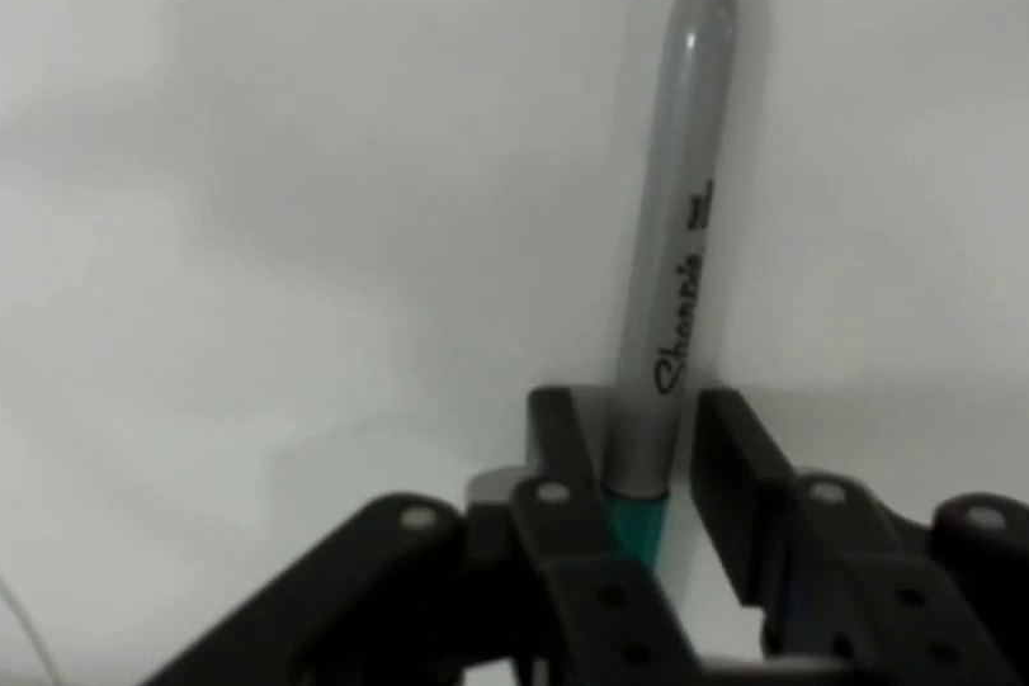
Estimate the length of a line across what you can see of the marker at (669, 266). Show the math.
Actual size ≈ 1.1 cm
Opposite edges: (634, 261), (703, 271)
Size in pixels = √((703 − 634)² + (271 − 261)²) = 70 px
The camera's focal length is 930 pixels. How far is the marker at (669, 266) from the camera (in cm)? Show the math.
Depth = focal length × actual size / size in pixels = 930 × 1.1 / 70 = 14.6 cm
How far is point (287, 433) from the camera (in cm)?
17.0
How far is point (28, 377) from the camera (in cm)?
16.5
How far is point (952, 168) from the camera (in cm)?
15.4
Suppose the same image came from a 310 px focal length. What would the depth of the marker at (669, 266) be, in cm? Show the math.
Depth = focal length × actual size / size in pixels = 310 × 1.1 / 70 = 4.9 cm
